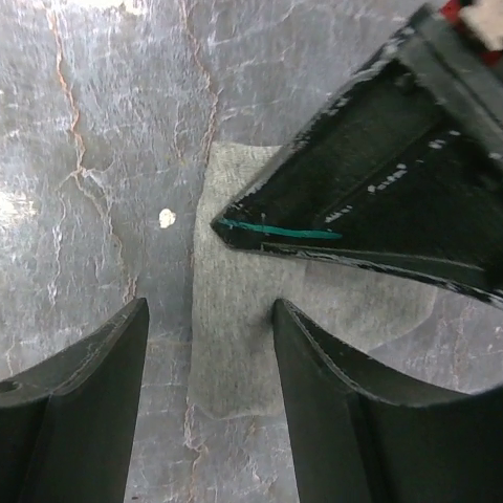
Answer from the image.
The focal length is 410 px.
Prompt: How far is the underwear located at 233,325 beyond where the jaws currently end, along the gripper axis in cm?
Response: approx. 0.7 centimetres

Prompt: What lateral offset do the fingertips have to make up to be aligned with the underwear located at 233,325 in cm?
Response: right by 1.0 centimetres

